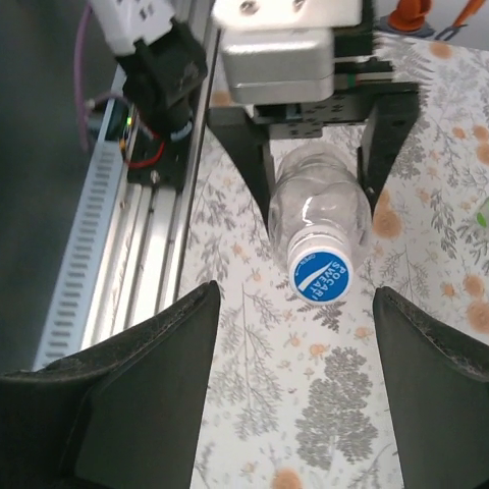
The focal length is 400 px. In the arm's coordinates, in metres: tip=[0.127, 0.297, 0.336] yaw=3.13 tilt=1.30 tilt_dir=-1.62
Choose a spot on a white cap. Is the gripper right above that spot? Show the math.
White cap: at (320, 265)
Spot straight below the gripper: (254, 382)
Gap right in the image ≈ 0.013 m
Gap up in the image ≈ 0.020 m
Image right, in the arm's axes = (cos(yaw), sin(yaw)) = (cos(3.13), sin(3.13)) = (-1.000, 0.012)
Image up, in the arm's axes = (-sin(yaw), cos(yaw)) = (-0.012, -1.000)
Move = gap right · image right + gap up · image up = 0.013 · (-1.000, 0.012) + 0.020 · (-0.012, -1.000) = (-0.013, -0.020) m
Goal = tip + move = (0.127, 0.297) + (-0.013, -0.020) = (0.114, 0.277) m
Distance to move = √((-0.013)² + (-0.020)²) = 0.024 m
Lined up (within 0.02 m)? 0.024 ≥ 0.02, so no
